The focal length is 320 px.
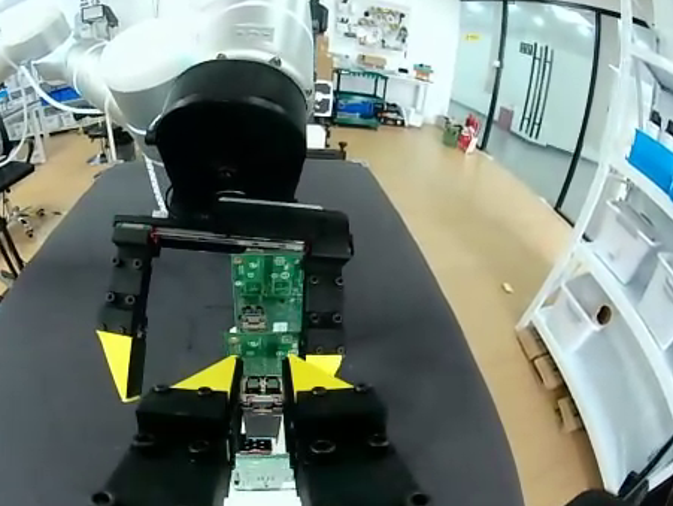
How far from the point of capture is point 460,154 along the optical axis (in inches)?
136.75

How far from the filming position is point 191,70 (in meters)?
0.105

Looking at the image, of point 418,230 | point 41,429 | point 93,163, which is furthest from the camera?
point 93,163

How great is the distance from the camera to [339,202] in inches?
24.78

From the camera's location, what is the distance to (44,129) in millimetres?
2770

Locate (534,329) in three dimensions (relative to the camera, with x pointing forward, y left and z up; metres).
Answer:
(1.391, -1.068, -0.394)

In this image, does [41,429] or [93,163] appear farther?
[93,163]

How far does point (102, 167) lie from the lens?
2.219 metres

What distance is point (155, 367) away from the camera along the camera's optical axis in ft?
0.931

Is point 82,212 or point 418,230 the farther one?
point 418,230

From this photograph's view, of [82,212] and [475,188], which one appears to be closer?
[82,212]

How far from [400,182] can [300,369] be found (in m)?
2.554

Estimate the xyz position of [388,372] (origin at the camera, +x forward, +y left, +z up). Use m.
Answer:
(0.337, -0.063, -0.134)

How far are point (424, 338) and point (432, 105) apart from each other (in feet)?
14.891

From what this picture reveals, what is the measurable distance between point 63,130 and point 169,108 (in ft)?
16.516

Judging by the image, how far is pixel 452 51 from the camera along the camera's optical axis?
11.923ft

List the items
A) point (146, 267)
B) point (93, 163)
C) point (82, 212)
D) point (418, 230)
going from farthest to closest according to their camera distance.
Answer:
point (93, 163), point (418, 230), point (82, 212), point (146, 267)

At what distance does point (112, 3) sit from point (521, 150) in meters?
5.224

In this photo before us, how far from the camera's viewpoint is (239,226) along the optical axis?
6.48 inches

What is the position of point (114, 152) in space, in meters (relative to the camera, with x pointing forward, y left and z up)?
(1.680, 1.487, 0.695)

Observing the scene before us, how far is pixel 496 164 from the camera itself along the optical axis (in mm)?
3463

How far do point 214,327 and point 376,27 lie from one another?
4119 millimetres

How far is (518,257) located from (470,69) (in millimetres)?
3182
